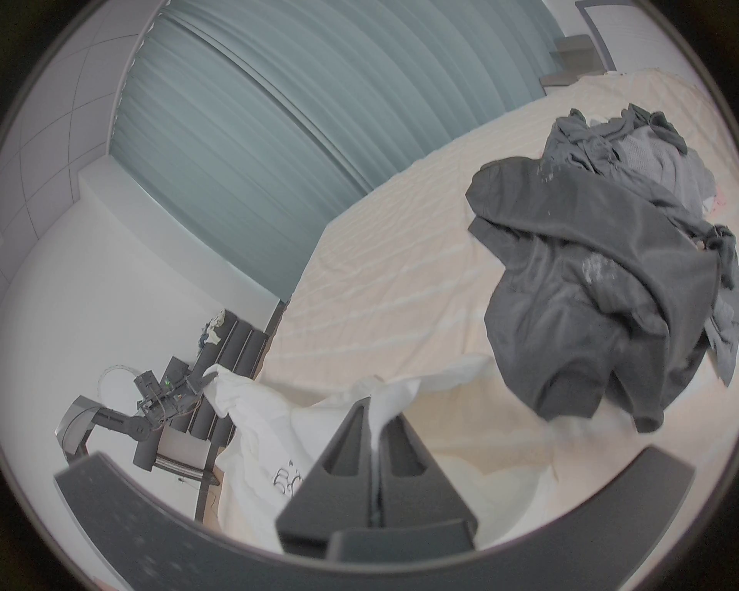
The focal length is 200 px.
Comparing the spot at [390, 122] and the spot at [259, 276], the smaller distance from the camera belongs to the spot at [390, 122].
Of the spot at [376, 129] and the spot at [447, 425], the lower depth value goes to the spot at [447, 425].
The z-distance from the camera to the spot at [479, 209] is 0.30 m.
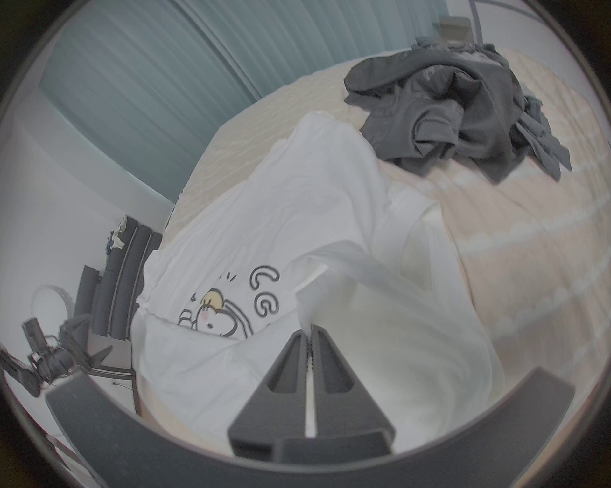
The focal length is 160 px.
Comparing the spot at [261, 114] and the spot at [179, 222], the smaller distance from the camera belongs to the spot at [179, 222].
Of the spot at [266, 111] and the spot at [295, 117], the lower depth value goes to the spot at [295, 117].
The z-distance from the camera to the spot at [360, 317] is 0.13 m.
